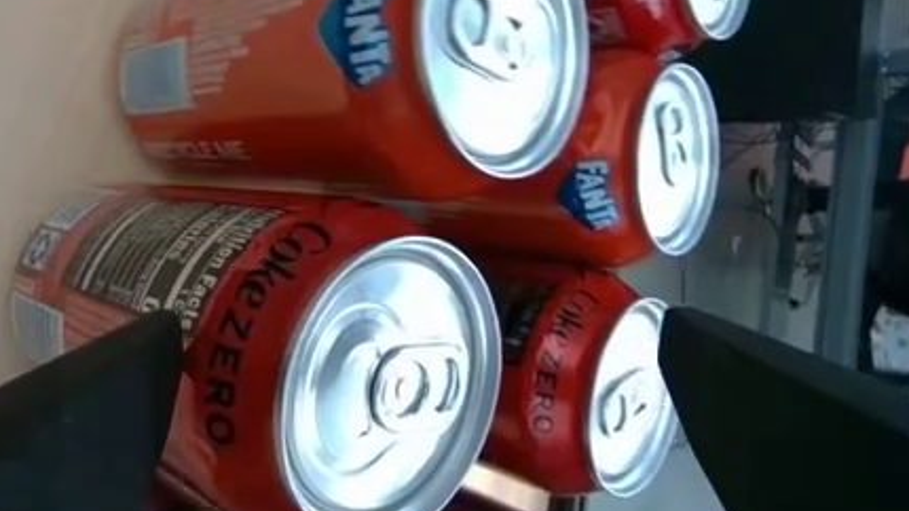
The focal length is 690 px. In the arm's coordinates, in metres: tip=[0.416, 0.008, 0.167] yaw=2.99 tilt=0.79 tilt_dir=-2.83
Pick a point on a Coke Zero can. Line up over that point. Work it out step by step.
Coke Zero can: pixel (307, 368)
Going straight down, the gripper lands at: (397, 325)
Offset right in the image ≈ -0.019 m
Offset up in the image ≈ -0.004 m
Image right, in the arm's axes = (cos(yaw), sin(yaw)) = (cos(2.99), sin(2.99)) = (-0.989, 0.151)
Image up, in the arm's axes = (-sin(yaw), cos(yaw)) = (-0.151, -0.989)
Move = offset right × image right + offset up × image up = -0.019 × (-0.989, 0.151) + (-0.004) × (-0.151, -0.989) = (0.019, 0.001) m
New position = tip + move = (0.416, 0.008) + (0.019, 0.001) = (0.435, 0.009) m
Length of the move = √(0.019² + 0.001²) = 0.019 m
Lined up already (within 0.02 m)? 0.019 < 0.02, so yes
